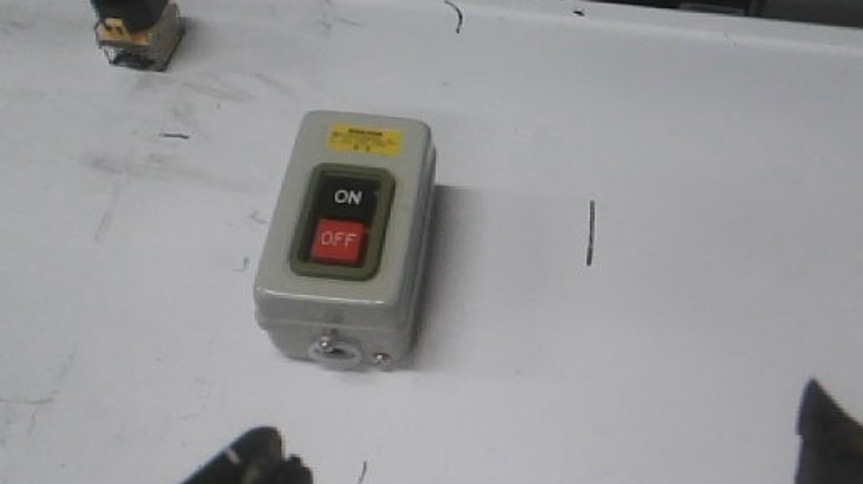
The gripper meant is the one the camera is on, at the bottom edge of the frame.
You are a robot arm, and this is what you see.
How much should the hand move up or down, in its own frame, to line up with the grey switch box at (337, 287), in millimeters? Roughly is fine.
down by 48
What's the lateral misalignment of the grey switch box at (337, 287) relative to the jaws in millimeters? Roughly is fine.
left by 76
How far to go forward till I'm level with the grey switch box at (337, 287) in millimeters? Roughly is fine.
184
